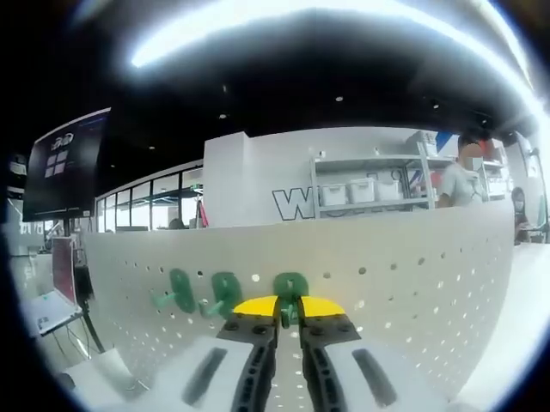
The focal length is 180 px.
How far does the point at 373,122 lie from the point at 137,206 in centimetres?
588.3

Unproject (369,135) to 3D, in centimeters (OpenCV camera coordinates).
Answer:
(132.6, -121.4, 252.2)

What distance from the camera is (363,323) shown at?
113 mm

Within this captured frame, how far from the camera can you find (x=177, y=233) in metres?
0.138

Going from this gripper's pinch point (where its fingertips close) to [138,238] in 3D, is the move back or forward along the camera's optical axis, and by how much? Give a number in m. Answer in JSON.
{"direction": "forward", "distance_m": 0.020}

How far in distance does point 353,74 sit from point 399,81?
0.666 meters

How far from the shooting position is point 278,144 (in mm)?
2763

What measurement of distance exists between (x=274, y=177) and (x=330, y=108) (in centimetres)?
134.7

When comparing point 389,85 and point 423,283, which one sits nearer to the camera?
point 423,283

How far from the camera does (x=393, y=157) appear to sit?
1.937 metres

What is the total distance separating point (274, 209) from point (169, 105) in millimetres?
2202

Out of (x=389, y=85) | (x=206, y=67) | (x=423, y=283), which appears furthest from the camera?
(x=389, y=85)

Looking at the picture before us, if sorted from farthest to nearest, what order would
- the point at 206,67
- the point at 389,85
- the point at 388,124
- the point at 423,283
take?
the point at 388,124 → the point at 389,85 → the point at 206,67 → the point at 423,283

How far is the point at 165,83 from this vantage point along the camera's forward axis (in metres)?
1.385

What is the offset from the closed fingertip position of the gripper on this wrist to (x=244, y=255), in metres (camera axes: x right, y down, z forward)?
(-0.042, -0.023, 0.001)

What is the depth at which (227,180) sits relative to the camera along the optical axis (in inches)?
103.98

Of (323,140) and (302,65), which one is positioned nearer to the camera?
(302,65)

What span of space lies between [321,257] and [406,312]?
3.60 inches

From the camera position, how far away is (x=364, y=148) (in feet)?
8.288

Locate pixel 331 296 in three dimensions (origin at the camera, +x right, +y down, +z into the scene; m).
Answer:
(0.033, 0.062, 0.119)

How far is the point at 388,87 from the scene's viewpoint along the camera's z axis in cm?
172.5

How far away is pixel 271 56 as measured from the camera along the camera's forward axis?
1.377 meters

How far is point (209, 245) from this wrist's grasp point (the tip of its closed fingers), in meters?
0.078

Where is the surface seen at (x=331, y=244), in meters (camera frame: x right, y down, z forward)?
(0.031, 0.023, 0.121)

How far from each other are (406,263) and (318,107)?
8.727 feet

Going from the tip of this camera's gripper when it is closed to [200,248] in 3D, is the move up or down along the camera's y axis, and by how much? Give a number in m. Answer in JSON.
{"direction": "up", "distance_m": 0.025}

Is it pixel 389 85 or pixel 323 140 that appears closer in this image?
pixel 389 85
